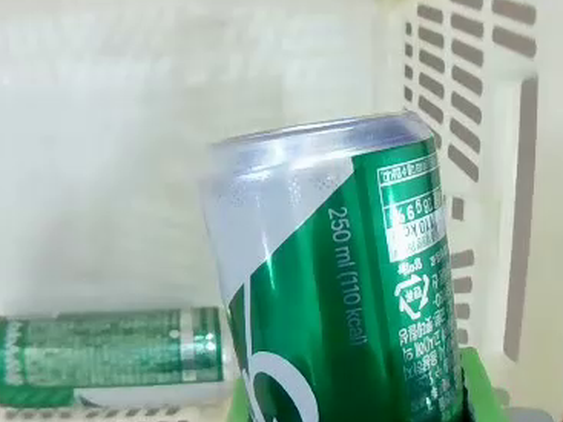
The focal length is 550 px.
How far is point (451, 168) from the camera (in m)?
0.24
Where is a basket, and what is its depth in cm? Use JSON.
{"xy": [60, 28], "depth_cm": 26.8}
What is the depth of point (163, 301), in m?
0.31
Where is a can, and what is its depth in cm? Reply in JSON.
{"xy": [325, 212], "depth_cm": 9.6}
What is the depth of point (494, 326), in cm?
20.7
